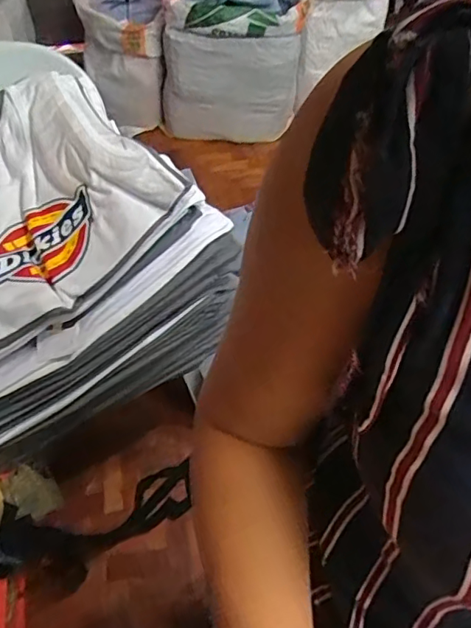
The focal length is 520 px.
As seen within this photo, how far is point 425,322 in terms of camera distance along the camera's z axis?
177 millimetres

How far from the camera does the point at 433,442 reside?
0.651 feet

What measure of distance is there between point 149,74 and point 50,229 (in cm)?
110.6

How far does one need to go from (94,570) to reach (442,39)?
1.212 metres

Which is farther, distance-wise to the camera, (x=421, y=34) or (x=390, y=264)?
(x=390, y=264)

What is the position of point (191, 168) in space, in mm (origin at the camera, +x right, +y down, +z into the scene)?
(-151, -497, 1729)

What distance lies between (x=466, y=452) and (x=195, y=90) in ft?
5.520

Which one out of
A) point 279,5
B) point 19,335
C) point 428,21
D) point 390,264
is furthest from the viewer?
point 279,5

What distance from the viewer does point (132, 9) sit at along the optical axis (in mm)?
1666

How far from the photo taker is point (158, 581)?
3.803ft

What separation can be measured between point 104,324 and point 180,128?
1.193 metres

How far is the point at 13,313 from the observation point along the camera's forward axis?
689mm

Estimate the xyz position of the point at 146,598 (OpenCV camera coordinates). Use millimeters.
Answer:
(-190, 598, 1141)

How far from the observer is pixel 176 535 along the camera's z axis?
119.8cm

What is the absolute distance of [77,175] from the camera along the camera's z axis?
0.747 metres

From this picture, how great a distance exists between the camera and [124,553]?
1157 millimetres

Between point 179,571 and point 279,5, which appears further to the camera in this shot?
point 279,5

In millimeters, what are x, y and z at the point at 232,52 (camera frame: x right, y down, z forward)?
(-9, -805, 1542)

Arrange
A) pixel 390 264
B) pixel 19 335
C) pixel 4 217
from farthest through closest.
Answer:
pixel 4 217, pixel 19 335, pixel 390 264

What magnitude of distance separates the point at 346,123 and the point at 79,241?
64.0 cm

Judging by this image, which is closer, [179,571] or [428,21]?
[428,21]

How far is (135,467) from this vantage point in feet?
4.120

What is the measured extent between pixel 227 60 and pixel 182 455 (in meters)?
1.170
